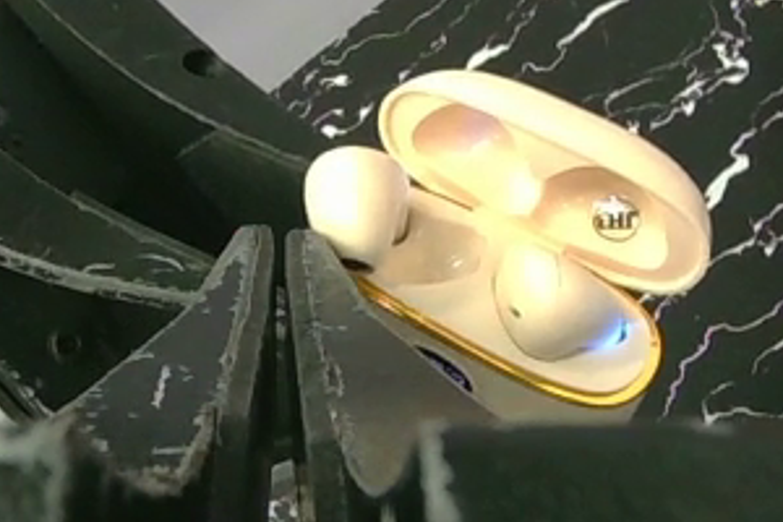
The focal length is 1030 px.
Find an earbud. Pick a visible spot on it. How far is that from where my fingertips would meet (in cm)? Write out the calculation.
Where the fingertips would meet: at (272, 254), depth ≈ 14.9 cm
Earbud: at (358, 186), depth ≈ 14.8 cm
Forward = object depth − fingertip depth = 14.8 − 14.9 = -0.1 cm
Right of the fingertips ≈ 1.3 cm
Down from the fingertips ≈ -1.0 cm
Straight-line distance = √(forward² + right² + down²) = √((-0.1)² + 1.3² + (-1.0)²) = 1.6 cm
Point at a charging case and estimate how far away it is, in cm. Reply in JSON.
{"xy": [510, 163], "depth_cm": 15.7}
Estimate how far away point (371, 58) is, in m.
0.68
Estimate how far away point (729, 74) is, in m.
0.53
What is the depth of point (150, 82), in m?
0.20
